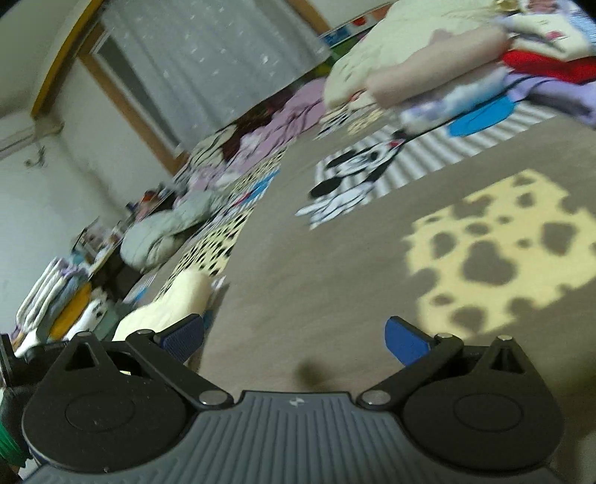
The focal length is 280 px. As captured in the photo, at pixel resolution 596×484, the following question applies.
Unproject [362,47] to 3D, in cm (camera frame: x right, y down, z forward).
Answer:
(22.9, -69.4, 73.9)

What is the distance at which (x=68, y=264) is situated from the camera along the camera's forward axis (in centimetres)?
56.6

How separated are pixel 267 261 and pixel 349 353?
210 millimetres

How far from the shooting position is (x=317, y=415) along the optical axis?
51mm

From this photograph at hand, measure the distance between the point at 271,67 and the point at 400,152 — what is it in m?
1.419

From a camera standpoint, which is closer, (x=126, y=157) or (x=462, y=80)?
(x=462, y=80)

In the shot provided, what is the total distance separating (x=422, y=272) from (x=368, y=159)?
0.283 meters

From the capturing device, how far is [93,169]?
1952mm

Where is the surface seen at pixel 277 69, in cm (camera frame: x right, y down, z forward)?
(-10.1, -107.4, 137.9)

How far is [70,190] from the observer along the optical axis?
5.756 feet

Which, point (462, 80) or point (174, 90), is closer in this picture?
point (462, 80)

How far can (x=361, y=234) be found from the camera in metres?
0.269

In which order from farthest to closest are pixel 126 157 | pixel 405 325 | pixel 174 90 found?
pixel 126 157 → pixel 174 90 → pixel 405 325

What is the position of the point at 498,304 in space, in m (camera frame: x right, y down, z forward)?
(0.113, 0.029, 0.122)

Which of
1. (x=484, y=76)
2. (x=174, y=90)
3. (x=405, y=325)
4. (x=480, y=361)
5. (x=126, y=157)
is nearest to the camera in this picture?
(x=480, y=361)

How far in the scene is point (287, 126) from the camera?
122.9 centimetres

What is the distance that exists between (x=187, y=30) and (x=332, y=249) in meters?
1.848

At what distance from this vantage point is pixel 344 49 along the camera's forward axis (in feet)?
4.238

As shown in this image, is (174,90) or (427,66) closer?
(427,66)

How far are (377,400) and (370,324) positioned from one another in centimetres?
12.8

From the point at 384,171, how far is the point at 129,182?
2.299m

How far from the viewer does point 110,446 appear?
3.3cm

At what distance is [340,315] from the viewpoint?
203mm
